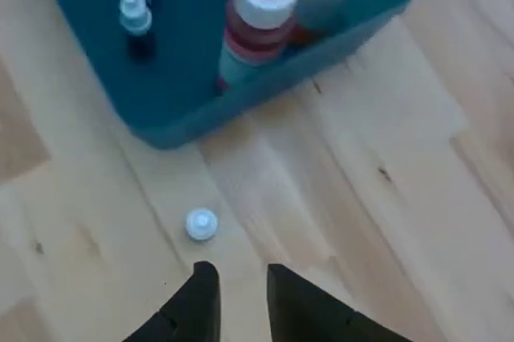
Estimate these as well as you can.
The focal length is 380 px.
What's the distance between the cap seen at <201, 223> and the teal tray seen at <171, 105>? About 3.8 inches.
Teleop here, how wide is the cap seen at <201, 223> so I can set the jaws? About 0.7 inches.
